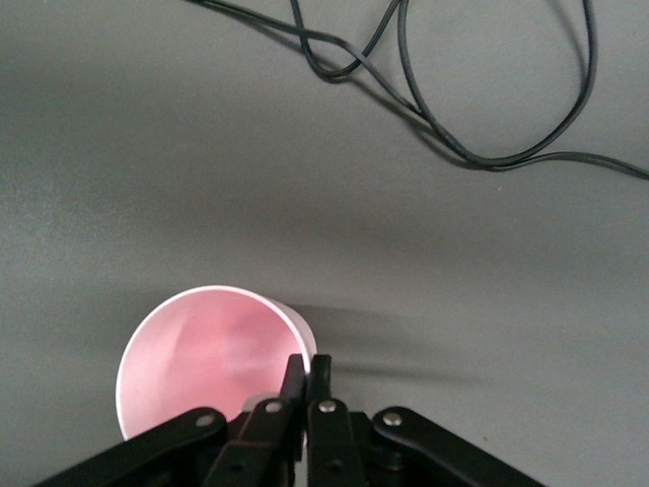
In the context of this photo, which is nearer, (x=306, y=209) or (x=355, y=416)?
(x=355, y=416)

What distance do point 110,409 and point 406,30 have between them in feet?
0.959

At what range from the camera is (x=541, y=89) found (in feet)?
0.818

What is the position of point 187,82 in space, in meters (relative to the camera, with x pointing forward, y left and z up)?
(0.239, 0.086, 0.100)

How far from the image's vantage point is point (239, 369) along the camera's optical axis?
216mm

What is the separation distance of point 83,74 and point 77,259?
11.2 centimetres

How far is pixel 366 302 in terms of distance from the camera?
0.777 ft

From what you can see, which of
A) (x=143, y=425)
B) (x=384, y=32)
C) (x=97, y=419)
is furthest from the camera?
(x=384, y=32)

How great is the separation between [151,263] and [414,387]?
0.569ft

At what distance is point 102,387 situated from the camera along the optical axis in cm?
22.7

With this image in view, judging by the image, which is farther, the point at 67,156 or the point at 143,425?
the point at 67,156

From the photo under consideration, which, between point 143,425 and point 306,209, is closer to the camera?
point 143,425

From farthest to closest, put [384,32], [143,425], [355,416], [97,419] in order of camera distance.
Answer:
[384,32] → [97,419] → [143,425] → [355,416]

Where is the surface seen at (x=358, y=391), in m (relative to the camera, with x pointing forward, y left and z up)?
(0.234, -0.019, -0.087)

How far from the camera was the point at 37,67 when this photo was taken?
235mm

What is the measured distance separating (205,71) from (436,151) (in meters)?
0.151

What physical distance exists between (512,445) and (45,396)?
0.279 meters

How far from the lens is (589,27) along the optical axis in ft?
0.805

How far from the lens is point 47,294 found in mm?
228

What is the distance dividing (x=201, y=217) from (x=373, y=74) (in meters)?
0.134

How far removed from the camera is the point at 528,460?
0.777ft

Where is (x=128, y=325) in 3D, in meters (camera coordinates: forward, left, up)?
(0.229, 0.117, -0.047)

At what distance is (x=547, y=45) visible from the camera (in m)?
0.251
